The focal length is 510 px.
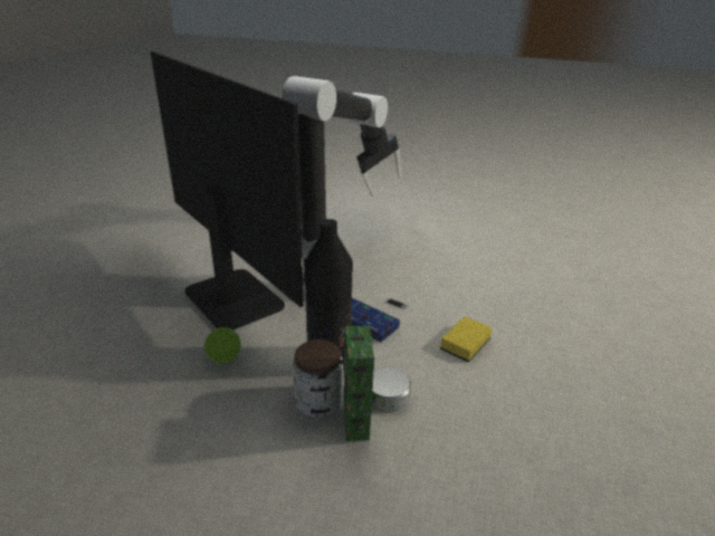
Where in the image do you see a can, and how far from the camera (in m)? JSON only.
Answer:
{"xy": [390, 389], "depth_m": 0.932}

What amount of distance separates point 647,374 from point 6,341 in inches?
52.08

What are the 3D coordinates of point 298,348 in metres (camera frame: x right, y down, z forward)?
(-0.103, 0.142, 0.899)

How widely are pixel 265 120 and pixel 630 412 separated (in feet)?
2.750

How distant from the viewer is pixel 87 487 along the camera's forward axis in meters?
0.781

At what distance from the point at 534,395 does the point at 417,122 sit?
6.500 feet

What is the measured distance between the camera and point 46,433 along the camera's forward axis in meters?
0.866

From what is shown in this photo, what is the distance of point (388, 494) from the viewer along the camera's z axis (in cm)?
78.6

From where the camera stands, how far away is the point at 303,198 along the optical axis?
1.115m

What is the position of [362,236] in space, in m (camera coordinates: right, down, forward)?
(0.015, -0.095, 1.533)

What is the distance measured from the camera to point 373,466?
2.719 feet

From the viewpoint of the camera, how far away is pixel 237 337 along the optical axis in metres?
1.019

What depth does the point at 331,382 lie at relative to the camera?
2.875 feet

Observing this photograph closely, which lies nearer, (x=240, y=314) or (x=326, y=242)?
(x=326, y=242)

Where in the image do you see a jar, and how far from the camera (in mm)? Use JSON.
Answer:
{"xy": [317, 377], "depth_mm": 863}

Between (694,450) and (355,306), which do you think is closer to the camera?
(694,450)

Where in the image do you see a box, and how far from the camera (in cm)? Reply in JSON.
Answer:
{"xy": [358, 382], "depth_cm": 80.3}

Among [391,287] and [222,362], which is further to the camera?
[391,287]

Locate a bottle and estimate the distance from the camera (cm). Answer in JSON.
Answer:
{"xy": [329, 287], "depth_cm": 90.7}

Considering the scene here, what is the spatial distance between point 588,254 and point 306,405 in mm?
991

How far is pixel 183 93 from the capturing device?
107.9 cm
